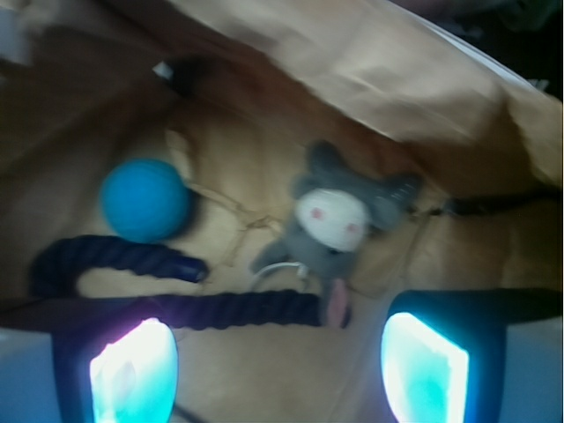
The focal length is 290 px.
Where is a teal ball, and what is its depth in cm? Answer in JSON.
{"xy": [143, 200], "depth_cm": 13.3}
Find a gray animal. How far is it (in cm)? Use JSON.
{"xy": [339, 220], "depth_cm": 11.8}
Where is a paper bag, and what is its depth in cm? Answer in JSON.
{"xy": [397, 70], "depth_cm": 6.4}
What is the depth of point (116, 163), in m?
0.156
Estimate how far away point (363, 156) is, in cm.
16.3
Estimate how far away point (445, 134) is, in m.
0.072
